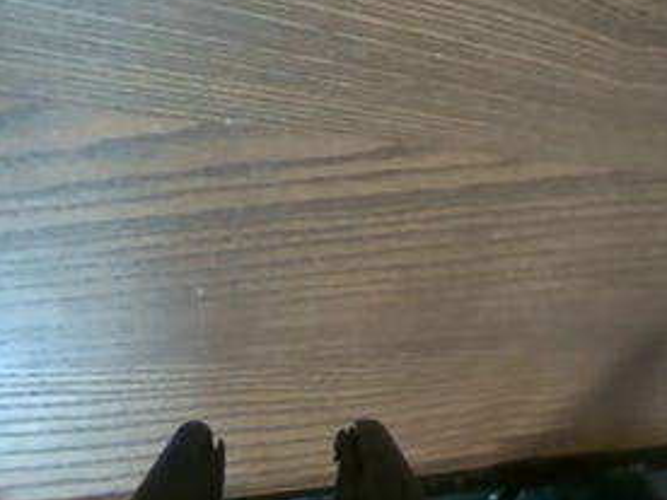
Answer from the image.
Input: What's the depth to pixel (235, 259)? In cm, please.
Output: 37.4 cm.
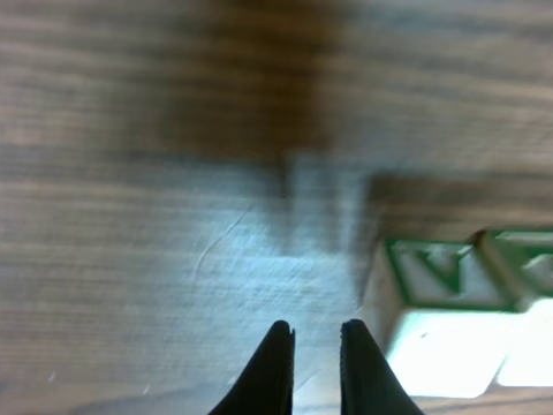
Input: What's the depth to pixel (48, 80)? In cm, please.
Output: 8.9 cm.
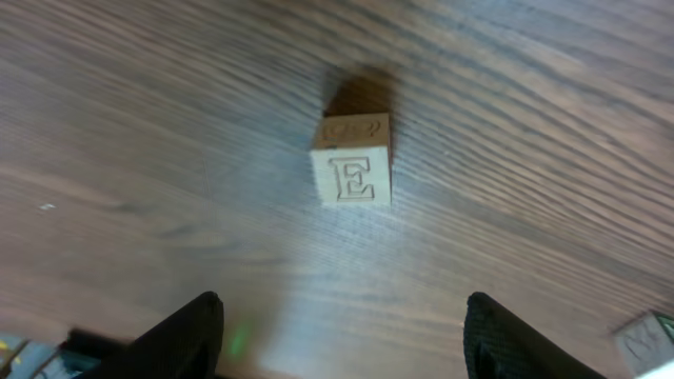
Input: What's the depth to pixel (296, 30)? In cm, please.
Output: 13.3 cm.
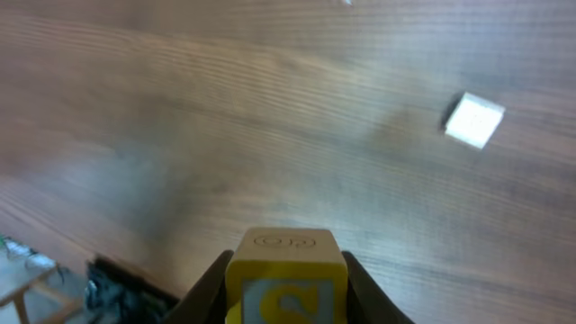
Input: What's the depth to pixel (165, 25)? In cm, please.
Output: 33.8 cm.
